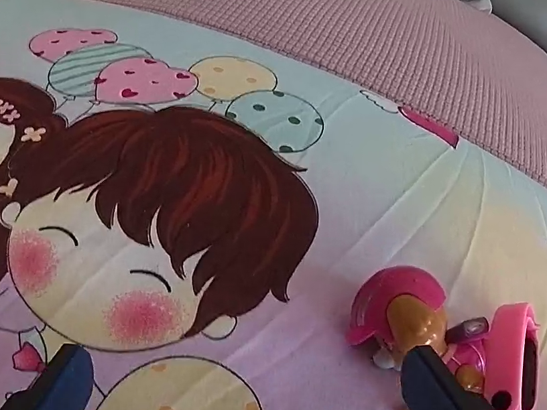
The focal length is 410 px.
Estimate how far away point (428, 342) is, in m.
0.13
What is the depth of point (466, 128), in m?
0.30
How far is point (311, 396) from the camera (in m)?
0.15
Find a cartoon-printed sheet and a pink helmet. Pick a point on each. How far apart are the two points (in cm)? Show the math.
Cartoon-printed sheet: at (180, 201), depth ≈ 18.8 cm
Pink helmet: at (393, 283), depth ≈ 14.4 cm
Offset in the image plane ≈ 9.0 cm
Depth offset = 18.8 − 14.4 = 4.4 cm
Total distance = √(offset in the image plane² + depth offset²) = √(9.0² + 4.4²) = 10.0 cm
